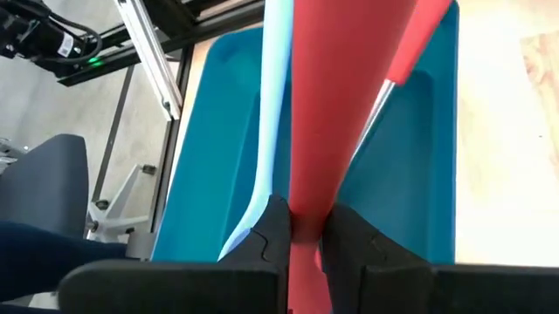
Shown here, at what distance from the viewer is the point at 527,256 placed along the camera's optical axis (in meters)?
0.163

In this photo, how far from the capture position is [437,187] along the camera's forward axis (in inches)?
7.57

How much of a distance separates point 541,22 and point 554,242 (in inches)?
5.95

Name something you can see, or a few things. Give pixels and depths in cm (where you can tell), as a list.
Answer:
- blue tray [419,201]: 19.7 cm
- red utensil [336,104]

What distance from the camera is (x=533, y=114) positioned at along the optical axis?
0.183m

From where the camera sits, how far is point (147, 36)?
306 millimetres

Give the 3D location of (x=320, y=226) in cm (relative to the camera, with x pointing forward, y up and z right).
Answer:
(9.2, -2.2, 1.3)

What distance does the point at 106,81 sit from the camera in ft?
6.625

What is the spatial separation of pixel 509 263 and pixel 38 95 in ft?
10.744

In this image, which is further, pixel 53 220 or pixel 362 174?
pixel 53 220

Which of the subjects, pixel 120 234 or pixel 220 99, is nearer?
pixel 220 99

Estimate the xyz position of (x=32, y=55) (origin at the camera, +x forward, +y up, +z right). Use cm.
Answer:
(41.8, 15.3, -36.9)

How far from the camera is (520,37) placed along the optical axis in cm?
20.0

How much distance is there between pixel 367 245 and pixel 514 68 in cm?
21.1

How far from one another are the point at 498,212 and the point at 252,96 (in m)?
0.216

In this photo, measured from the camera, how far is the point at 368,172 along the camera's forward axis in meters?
0.216

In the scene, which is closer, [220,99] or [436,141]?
[436,141]

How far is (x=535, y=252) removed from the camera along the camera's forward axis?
162mm
